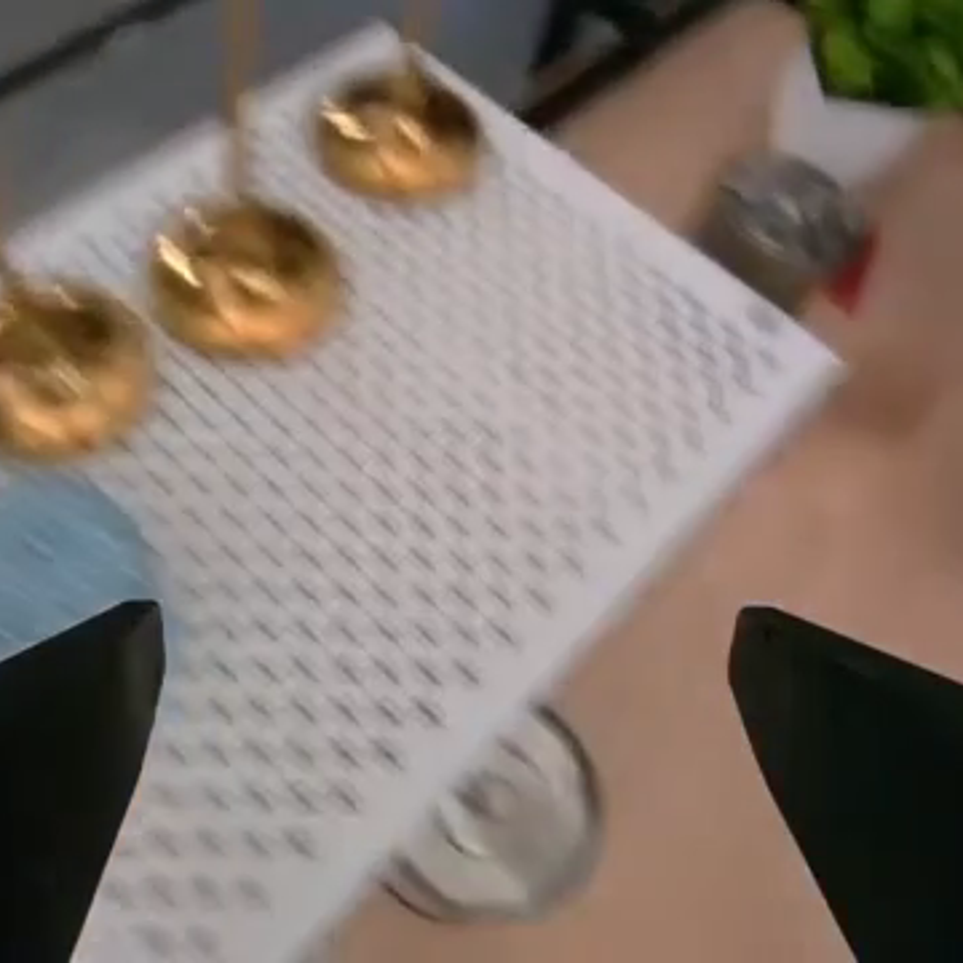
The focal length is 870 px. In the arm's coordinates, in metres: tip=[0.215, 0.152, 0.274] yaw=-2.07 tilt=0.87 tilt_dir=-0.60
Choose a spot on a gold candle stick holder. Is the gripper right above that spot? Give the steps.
Gold candle stick holder: at (44, 375)
Spot straight below the gripper: (347, 818)
Error right in the image ≈ -0.095 m
Error up in the image ≈ 0.121 m
Image right, in the arm's axes = (cos(yaw), sin(yaw)) = (cos(-2.07), sin(-2.07)) = (-0.479, -0.878)
Image up, in the arm's axes = (-sin(yaw), cos(yaw)) = (0.878, -0.479)
Move = error right × image right + error up × image up = -0.095 × (-0.479, -0.878) + 0.121 × (0.878, -0.479) = (0.152, 0.025) m
Goal = tip + move = (0.215, 0.152) + (0.152, 0.025) = (0.367, 0.177) m
Length of the move = √(0.152² + 0.025²) = 0.154 m
Lined up (within 0.02 m)? 0.154 ≥ 0.02, so no
